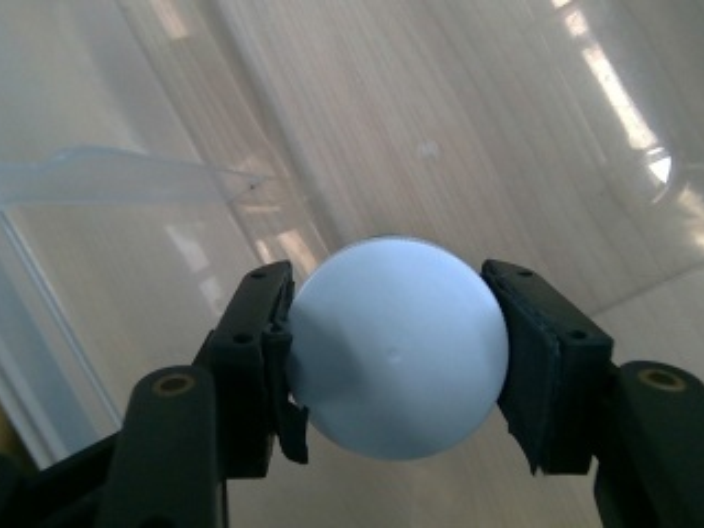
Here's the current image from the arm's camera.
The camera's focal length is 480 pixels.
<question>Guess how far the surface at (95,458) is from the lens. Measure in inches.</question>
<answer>2.5 in</answer>
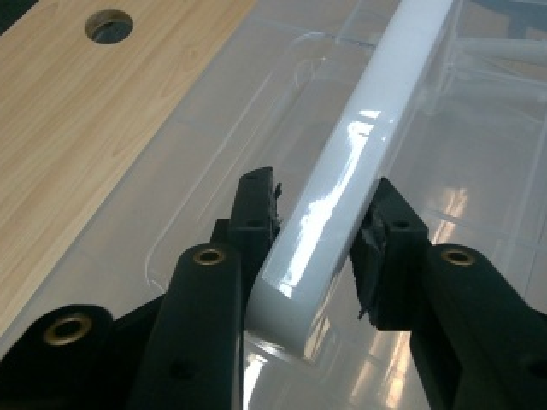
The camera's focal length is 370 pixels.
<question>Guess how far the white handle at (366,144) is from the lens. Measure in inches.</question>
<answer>3.7 in</answer>
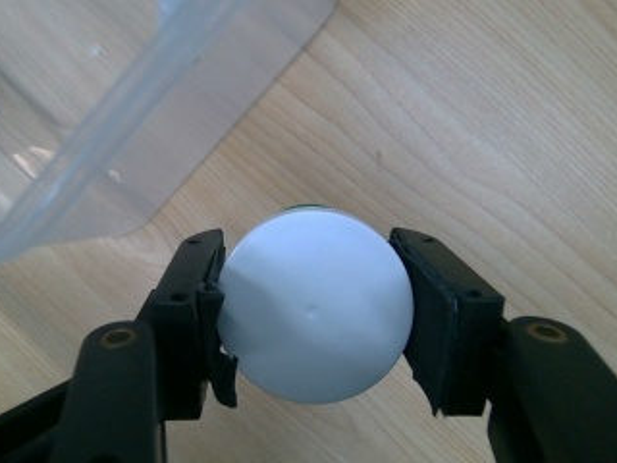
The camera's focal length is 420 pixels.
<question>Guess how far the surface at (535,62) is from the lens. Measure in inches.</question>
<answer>7.8 in</answer>
